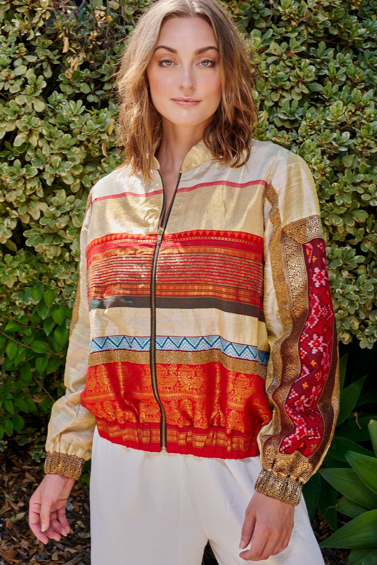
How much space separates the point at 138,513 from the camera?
167cm

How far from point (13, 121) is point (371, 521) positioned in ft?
7.64

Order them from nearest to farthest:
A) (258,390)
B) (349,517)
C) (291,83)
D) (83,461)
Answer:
(258,390), (83,461), (291,83), (349,517)

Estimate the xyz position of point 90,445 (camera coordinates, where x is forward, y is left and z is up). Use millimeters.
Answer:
(1939, 334, -555)

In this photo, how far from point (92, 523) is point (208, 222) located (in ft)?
3.36

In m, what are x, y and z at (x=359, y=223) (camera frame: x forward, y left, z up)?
(2.62, -0.79, 0.27)

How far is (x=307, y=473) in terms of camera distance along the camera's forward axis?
1.43 metres

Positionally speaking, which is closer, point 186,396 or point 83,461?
point 186,396

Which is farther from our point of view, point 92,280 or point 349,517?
point 349,517

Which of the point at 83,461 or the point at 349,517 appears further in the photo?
the point at 349,517

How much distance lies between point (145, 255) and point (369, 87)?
151cm

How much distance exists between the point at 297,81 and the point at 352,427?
5.75 feet

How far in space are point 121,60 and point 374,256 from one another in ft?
4.61

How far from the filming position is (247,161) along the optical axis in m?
1.68

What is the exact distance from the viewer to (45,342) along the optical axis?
2.87 m

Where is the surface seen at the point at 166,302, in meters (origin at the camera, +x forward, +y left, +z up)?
(1.63, 0.06, -0.06)

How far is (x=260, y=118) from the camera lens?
2457 mm

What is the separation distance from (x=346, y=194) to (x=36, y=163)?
1.39 m

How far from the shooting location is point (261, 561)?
1.54 meters

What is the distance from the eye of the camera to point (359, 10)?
2627mm

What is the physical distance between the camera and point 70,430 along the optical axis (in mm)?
1902

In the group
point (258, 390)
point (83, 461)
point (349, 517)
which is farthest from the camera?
point (349, 517)

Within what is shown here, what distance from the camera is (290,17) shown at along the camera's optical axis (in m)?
2.50
